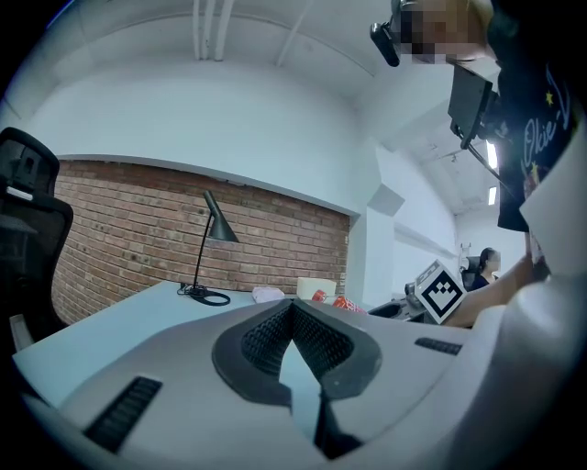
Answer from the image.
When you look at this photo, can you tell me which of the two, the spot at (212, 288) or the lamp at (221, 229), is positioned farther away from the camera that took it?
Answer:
spot at (212, 288)
